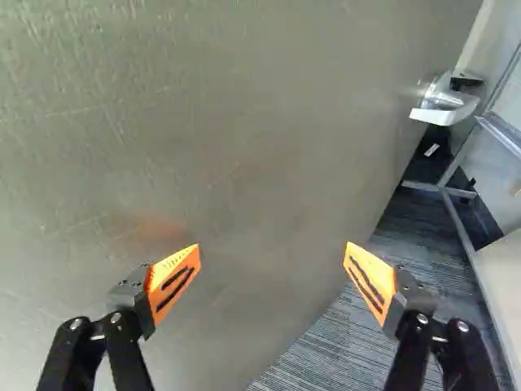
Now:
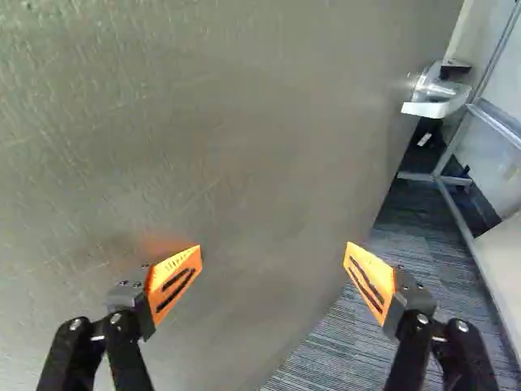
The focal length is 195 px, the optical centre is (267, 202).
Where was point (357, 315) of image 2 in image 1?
[352, 318]
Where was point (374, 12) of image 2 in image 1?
[389, 22]
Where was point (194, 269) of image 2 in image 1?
moved
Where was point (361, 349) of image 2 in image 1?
[352, 351]
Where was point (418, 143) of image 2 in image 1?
[425, 153]
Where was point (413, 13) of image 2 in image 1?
[425, 24]
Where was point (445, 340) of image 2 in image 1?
on the gripper
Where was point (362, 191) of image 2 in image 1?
[366, 192]
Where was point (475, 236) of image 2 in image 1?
[475, 249]
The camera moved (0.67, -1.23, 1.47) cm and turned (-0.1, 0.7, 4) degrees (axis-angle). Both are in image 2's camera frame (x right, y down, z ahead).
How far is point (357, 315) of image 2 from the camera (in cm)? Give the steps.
In image 1: (352, 318)
Lens distortion: small
With the camera's turn undone = (352, 318) rotated by (0.1, -0.7, -4) degrees = (357, 311)
Parallax in y = 311 - 315 = -4 px, too small to triangulate
Depth by eye: about 94.8 cm
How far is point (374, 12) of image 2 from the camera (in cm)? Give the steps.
In image 1: (389, 22)
Lens distortion: too large to triangulate
Depth by eye: about 17.6 cm
